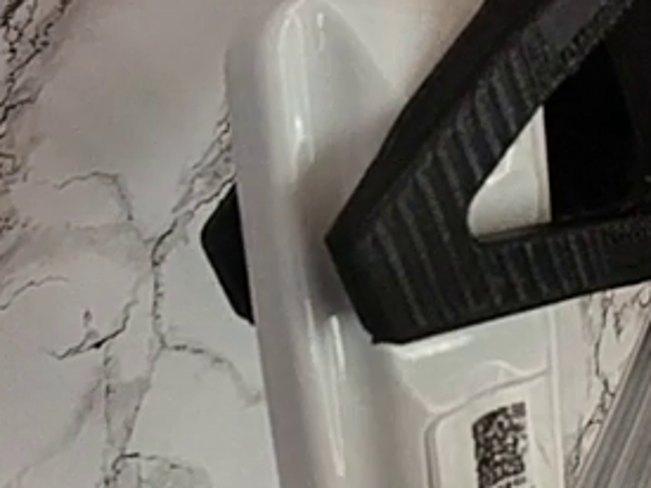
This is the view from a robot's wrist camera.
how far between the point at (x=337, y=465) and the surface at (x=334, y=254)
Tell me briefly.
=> Estimated: 29 millimeters.
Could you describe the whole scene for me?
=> A glossy white plastic object with a printed code on it lies on a pale surface with dark marble-like veins. A black, ribbed gripper finger reaches over it from the right, and a bit of another black part shows at its left side. A grey, streaky strip is visible in the lower right corner.
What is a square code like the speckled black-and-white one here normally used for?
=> It is normally scanned with a camera or reader to pull up information.
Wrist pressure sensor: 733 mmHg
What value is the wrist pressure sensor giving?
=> 733 mmHg
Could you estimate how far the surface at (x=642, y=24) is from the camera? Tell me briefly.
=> Close to 107 millimeters.
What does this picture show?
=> It shows a close-up of a black ribbed gripper finger over a shiny white plastic object on a marble-patterned surface.
